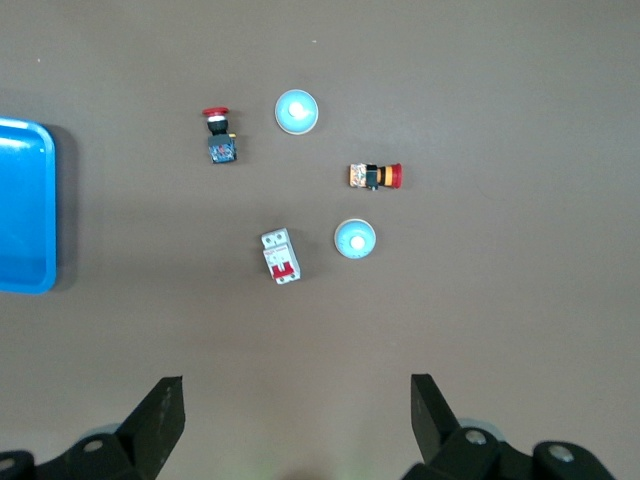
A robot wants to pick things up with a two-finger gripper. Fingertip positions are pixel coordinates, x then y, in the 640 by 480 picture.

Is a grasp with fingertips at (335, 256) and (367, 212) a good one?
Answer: Yes

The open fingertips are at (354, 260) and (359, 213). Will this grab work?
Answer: Yes

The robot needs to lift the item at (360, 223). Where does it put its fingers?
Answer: [[331, 249], [377, 225]]

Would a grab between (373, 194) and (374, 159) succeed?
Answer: Yes

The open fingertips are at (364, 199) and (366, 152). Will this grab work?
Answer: Yes

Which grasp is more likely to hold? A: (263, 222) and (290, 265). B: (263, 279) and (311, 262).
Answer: B

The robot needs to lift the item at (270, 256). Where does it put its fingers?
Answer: [[263, 262], [299, 250]]

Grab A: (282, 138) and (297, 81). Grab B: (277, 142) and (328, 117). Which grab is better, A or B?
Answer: A

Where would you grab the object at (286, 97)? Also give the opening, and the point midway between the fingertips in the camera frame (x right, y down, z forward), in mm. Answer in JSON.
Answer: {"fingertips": [[269, 123], [322, 101]], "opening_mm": 85, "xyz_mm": [-39, -192, 575]}

